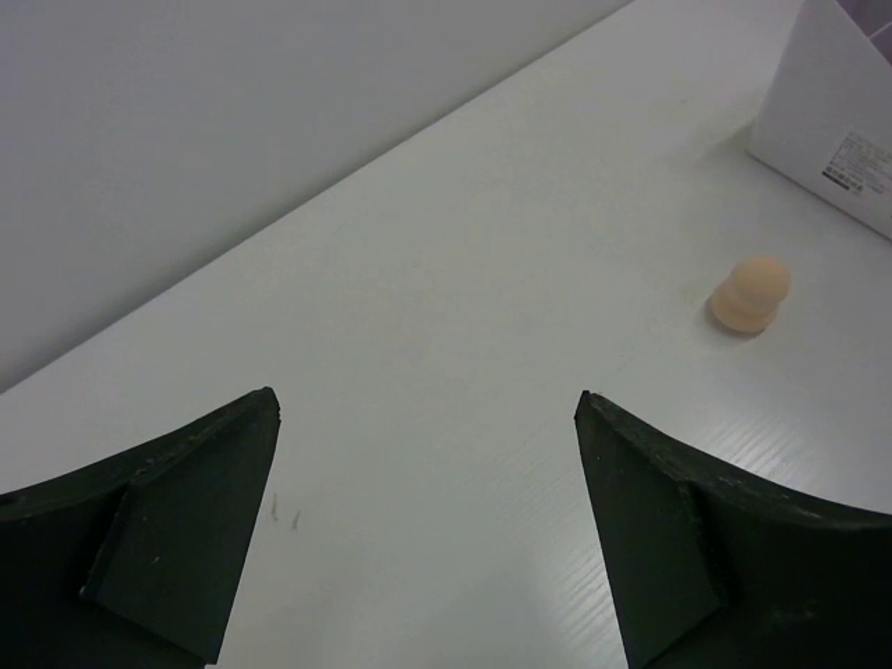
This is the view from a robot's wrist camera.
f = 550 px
Q: Compute the distance between the fingertips and the label @ (857, 159). I need it in inches. Roughly is fine.
A: 15 inches
